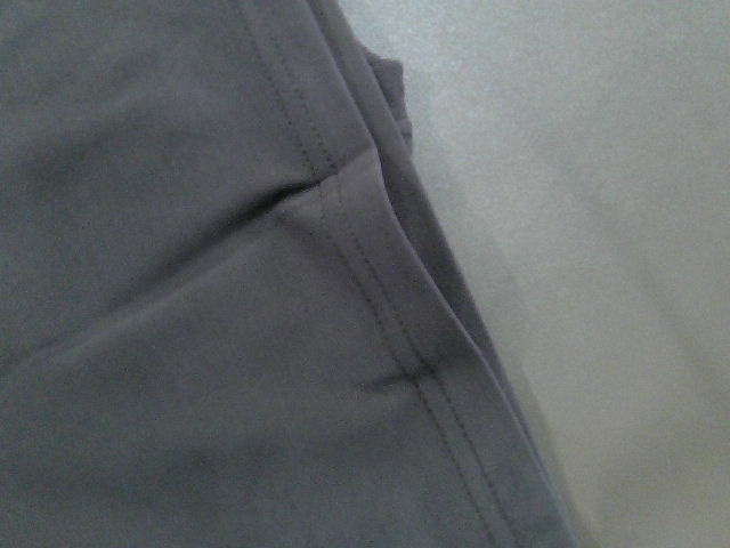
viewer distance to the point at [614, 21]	0.16 metres.
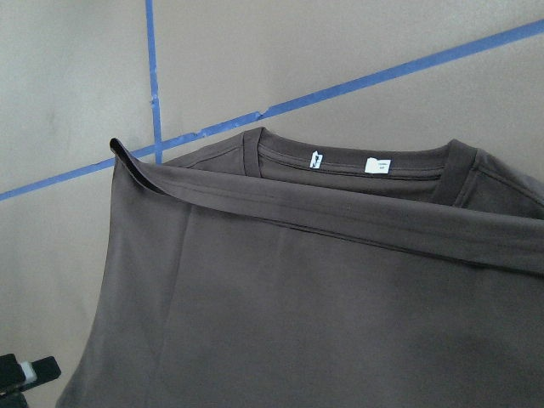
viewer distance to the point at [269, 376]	0.34 metres.
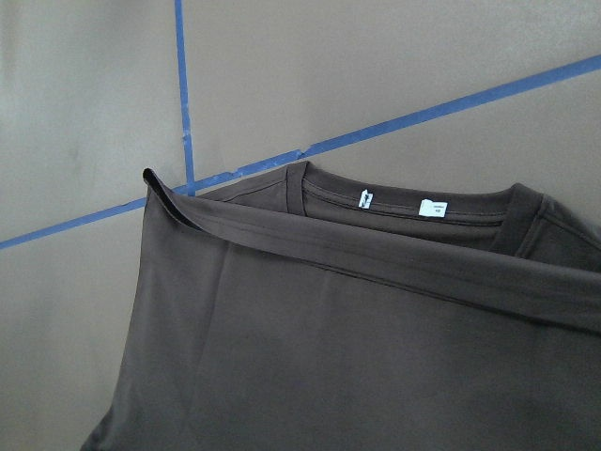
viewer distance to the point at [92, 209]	0.50 metres.
